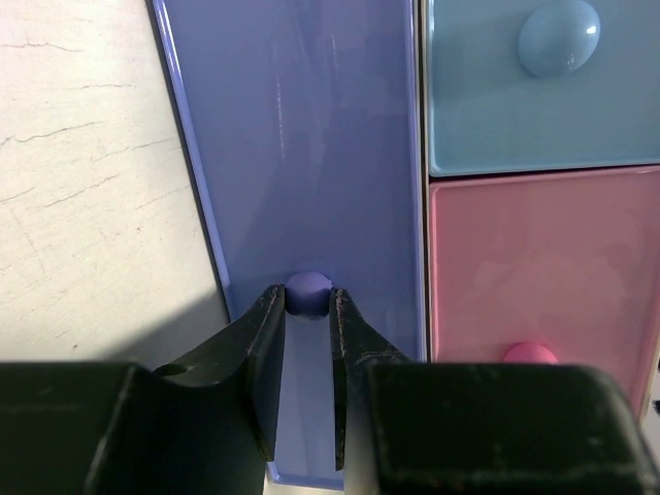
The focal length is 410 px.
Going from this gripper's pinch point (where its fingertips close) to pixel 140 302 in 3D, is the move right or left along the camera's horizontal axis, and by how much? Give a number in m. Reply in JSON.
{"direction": "left", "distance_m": 0.046}

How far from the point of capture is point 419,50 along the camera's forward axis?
123 mm

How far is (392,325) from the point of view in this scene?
6.18 inches

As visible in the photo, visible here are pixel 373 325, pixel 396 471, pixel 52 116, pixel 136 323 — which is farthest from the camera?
pixel 373 325

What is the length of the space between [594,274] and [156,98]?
163 mm

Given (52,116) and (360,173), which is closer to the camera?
(52,116)

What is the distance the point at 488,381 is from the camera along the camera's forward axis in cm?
3.3

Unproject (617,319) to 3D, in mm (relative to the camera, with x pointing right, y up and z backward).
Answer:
(111, -26, -151)

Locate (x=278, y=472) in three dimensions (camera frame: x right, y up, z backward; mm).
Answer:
(-22, -112, -204)

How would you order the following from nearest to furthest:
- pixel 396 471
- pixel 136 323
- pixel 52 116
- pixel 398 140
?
pixel 396 471, pixel 52 116, pixel 136 323, pixel 398 140

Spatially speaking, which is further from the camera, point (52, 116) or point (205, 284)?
point (205, 284)

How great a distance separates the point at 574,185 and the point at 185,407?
0.143m

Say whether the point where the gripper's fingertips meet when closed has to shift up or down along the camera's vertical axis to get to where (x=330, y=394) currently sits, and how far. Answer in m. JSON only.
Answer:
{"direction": "down", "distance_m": 0.046}

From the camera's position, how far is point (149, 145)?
120 millimetres

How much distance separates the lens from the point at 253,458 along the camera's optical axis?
0.081 meters

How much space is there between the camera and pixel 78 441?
3.1 centimetres

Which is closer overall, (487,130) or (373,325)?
(487,130)

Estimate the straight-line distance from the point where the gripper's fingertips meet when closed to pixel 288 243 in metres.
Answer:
0.021

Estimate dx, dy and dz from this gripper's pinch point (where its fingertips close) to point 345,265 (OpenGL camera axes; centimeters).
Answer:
(1.4, 1.1, -0.1)

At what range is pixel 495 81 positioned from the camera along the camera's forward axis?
0.425 feet

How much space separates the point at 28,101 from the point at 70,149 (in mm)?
13

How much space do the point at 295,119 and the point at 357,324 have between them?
7.1 centimetres

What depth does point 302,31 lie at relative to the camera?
0.124 m

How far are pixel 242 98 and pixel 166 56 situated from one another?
0.027 meters

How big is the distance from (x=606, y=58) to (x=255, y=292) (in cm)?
14.1

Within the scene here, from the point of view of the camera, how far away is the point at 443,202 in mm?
146

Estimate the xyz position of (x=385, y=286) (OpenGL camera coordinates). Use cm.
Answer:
(2.3, -1.3, -15.2)
